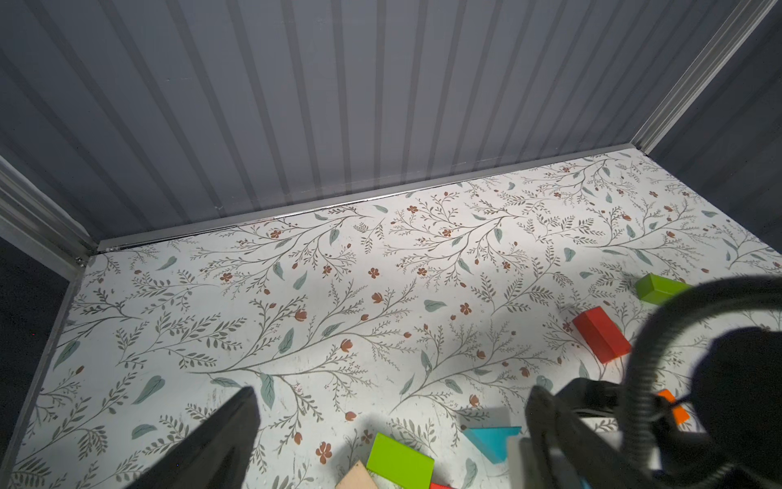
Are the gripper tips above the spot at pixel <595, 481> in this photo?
Yes.
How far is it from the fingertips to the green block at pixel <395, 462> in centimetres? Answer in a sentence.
It's 21.5 cm.
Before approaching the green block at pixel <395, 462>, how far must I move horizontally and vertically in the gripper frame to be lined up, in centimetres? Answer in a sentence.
Move 0.4 cm right and 20.0 cm down.
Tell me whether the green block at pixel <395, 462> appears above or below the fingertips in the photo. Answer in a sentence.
In the photo, the green block at pixel <395, 462> is below the fingertips.
